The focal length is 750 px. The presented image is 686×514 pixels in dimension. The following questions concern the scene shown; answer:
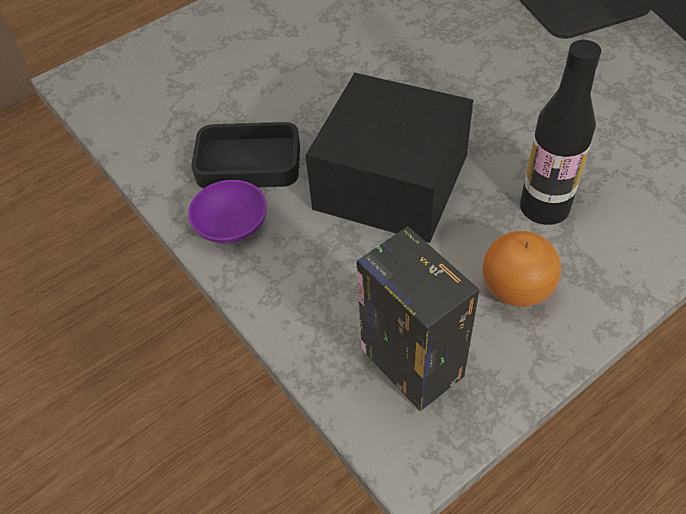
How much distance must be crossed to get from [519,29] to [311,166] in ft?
1.50

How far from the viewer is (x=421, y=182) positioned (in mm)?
806

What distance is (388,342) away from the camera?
2.351 feet

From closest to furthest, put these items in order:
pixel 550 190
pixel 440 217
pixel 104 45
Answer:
pixel 550 190, pixel 440 217, pixel 104 45

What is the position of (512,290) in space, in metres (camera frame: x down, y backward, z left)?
(0.035, -0.774, -0.176)

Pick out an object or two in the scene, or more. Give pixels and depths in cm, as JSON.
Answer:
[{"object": "bottle", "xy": [562, 140], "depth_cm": 77.6}, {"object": "bowl", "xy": [227, 211], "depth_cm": 91.8}, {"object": "box", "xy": [415, 316], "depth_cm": 62.9}, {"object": "tray", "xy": [247, 153], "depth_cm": 97.7}]

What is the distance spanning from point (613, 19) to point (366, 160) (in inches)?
20.35

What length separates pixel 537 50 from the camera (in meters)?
1.08

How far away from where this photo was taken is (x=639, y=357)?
1.78m

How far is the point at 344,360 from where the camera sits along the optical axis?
791 mm

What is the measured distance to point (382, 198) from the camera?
847mm

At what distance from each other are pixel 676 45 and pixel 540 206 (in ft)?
1.32

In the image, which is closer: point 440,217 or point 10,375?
point 440,217

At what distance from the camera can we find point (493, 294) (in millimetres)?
801

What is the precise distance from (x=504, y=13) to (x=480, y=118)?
23.7 centimetres

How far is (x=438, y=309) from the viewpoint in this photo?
2.073ft

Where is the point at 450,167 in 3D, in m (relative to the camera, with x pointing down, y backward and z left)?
(-0.104, -0.864, -0.125)

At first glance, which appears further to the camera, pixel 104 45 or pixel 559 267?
pixel 104 45
